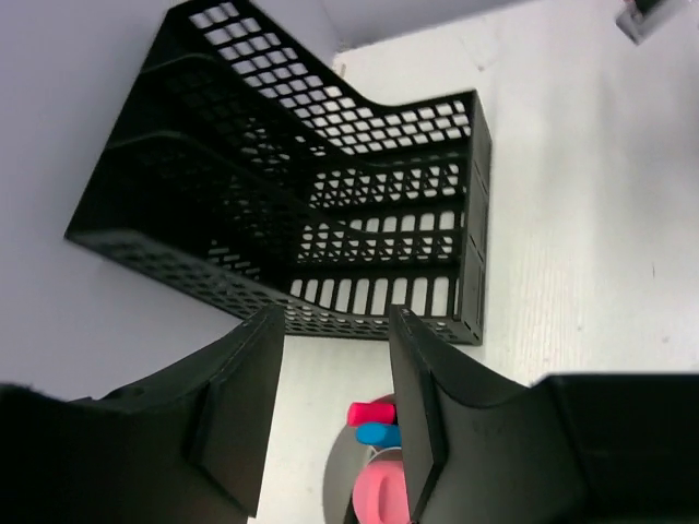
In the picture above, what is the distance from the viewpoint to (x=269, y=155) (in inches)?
19.72

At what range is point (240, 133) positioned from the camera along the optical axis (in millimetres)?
459

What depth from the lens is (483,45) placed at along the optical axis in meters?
0.552

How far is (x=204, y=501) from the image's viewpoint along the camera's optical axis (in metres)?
0.076

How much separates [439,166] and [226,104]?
239 mm

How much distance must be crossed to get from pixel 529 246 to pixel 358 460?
0.261 metres

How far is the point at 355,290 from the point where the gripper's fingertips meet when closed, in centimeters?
34.0

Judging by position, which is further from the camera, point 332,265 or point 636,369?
point 332,265

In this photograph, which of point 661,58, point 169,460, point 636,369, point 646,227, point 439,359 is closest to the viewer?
point 169,460

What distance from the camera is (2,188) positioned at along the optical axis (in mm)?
309

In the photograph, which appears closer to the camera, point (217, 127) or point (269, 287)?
point (269, 287)

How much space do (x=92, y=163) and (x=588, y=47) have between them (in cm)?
53.7

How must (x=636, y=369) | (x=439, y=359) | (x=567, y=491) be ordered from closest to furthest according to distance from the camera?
(x=567, y=491) < (x=439, y=359) < (x=636, y=369)

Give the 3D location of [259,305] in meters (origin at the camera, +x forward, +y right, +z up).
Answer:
(0.417, -0.091, -0.037)

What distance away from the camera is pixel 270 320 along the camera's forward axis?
13.0 cm

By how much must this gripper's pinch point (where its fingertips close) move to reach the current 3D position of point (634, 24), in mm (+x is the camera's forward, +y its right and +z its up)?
(134, 195, 180)

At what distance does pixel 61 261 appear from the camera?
34.5 centimetres

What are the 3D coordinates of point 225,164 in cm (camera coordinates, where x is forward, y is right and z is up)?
(34.6, -10.3, 8.4)

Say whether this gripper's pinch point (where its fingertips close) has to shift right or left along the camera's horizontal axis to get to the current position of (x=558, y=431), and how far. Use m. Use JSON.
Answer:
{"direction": "right", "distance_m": 0.024}

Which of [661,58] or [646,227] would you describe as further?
[661,58]

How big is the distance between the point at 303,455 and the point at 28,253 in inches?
12.24

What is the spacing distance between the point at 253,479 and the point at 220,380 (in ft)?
0.137

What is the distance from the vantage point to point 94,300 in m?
0.369

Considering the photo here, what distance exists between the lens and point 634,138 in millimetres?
423

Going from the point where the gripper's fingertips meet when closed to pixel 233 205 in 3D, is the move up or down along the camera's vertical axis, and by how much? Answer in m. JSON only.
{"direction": "up", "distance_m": 0.077}

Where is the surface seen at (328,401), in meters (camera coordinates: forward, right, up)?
(0.456, -0.026, -0.143)

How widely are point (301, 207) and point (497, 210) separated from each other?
0.211m
